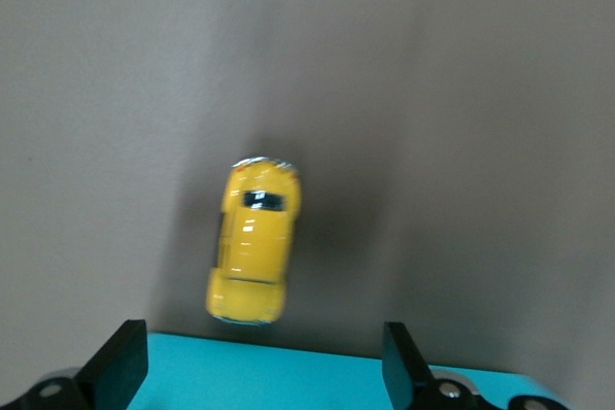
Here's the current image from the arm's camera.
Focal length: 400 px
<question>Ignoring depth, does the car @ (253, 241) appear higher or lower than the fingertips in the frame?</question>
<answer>higher</answer>
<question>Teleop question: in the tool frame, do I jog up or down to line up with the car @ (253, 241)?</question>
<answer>up</answer>
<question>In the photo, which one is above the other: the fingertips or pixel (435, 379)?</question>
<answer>the fingertips</answer>
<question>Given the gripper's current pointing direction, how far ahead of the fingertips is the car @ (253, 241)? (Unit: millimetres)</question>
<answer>66mm</answer>
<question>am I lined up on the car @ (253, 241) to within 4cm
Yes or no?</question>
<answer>yes</answer>
